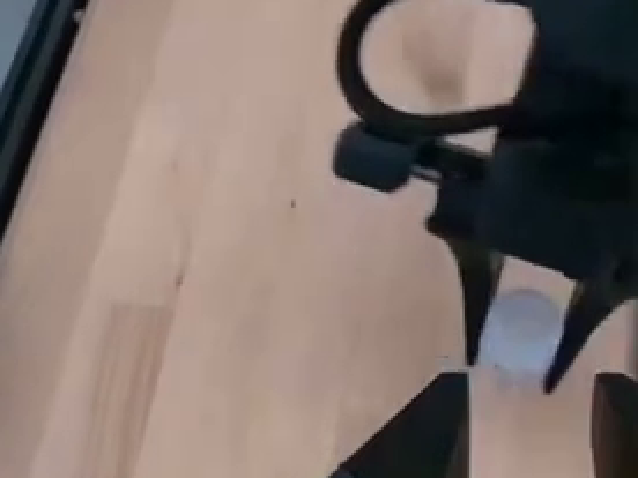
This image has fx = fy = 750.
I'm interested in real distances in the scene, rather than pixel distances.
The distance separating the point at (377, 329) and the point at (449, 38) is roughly 206 mm.
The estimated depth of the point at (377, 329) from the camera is 410 mm.
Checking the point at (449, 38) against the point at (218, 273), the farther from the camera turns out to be the point at (449, 38).
